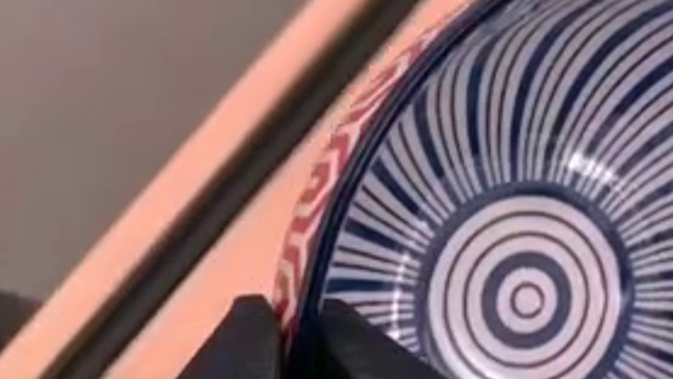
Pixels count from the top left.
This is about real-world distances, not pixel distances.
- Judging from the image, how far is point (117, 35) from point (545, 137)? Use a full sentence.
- Measured in 3D, the distance from point (117, 35) to point (545, 137) is 108.1 cm.
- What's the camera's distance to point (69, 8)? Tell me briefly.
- The distance from the camera to point (69, 8) is 114.5 cm.
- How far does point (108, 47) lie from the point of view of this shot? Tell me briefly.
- In camera coordinates, point (108, 47) has a depth of 113.1 cm.
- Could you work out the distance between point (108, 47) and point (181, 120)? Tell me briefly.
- The distance of point (108, 47) from point (181, 120) is about 15.9 cm.
